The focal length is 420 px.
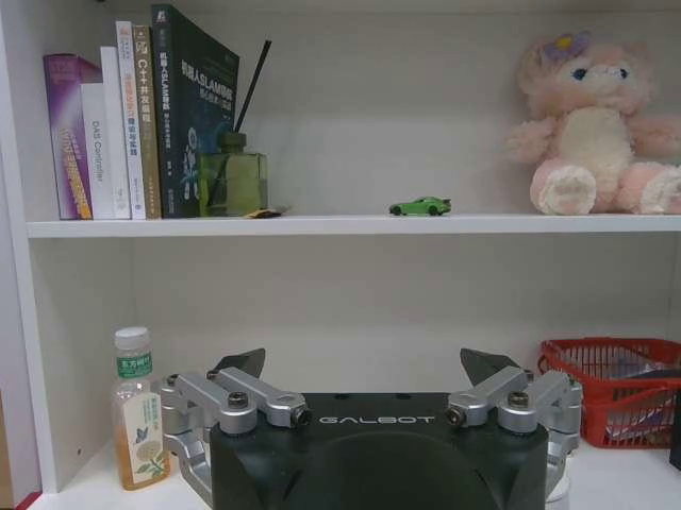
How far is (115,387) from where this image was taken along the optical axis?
52.6 cm

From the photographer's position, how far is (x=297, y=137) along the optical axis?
70.0cm

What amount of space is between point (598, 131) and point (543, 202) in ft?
0.502

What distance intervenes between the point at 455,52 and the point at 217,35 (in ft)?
1.274

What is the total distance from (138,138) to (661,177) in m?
0.644

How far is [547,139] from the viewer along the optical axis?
1.982ft

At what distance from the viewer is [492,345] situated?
2.474 feet

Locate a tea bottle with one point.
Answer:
(139, 422)

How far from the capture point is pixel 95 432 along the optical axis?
61.4 centimetres

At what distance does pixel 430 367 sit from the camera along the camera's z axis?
2.491 feet

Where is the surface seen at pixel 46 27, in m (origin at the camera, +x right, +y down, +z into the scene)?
(-0.368, -0.290, 0.516)

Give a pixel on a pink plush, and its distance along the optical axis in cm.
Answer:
(591, 132), 58.2 cm

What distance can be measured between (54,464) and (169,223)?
346 mm

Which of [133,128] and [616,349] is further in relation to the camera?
[616,349]

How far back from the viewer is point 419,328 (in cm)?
74.9

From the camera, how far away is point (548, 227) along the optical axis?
487 mm

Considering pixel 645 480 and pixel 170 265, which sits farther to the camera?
pixel 170 265

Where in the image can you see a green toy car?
[420,207]

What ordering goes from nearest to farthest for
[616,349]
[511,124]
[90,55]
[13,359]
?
[13,359] → [90,55] → [511,124] → [616,349]

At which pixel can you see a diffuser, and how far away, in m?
[232, 175], 0.584 m

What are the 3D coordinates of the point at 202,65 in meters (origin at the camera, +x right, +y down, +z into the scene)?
(-0.194, -0.271, 0.577)
